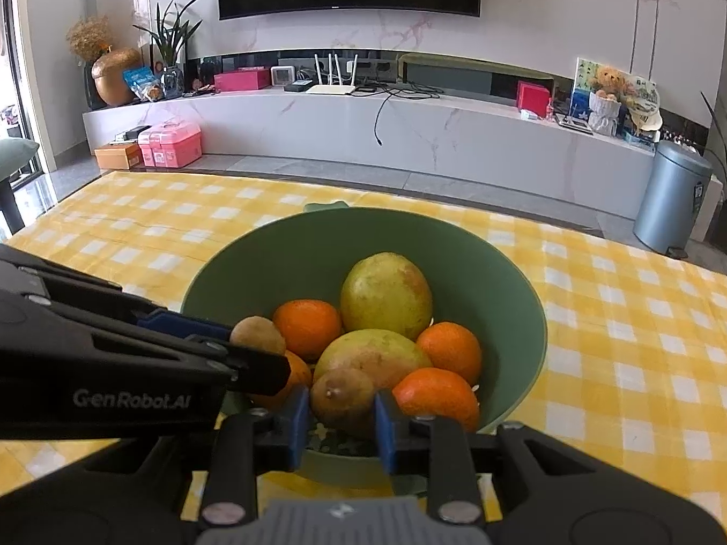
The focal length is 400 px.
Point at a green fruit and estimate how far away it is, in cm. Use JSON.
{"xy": [385, 291], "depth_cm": 24.9}
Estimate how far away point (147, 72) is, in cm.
179.0
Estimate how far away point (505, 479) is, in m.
0.07
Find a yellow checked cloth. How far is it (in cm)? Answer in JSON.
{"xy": [659, 378], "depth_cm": 25.2}
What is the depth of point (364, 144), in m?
1.60
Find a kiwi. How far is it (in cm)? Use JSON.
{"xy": [254, 331], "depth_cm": 16.9}
